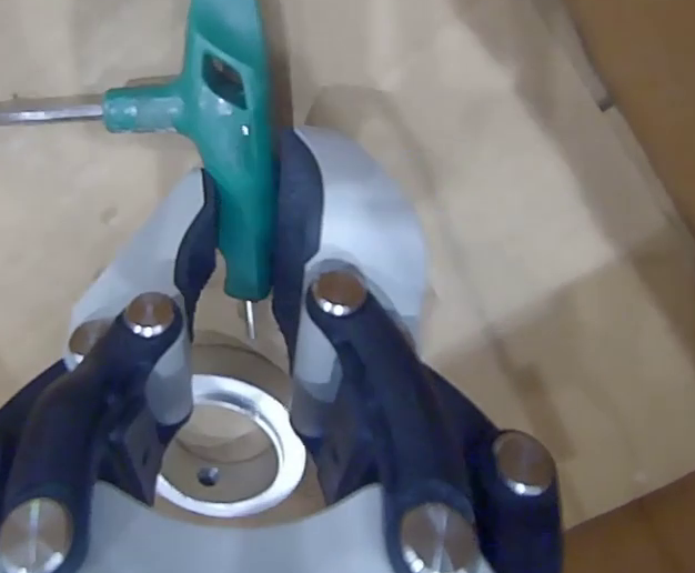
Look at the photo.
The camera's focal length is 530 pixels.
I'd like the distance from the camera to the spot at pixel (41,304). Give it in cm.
13.9
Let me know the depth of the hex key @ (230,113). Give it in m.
0.099
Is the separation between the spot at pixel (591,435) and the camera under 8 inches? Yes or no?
yes
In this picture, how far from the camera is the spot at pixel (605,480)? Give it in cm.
17.8
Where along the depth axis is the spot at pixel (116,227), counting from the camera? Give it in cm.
12.8
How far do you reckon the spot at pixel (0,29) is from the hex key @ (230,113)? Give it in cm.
6.1
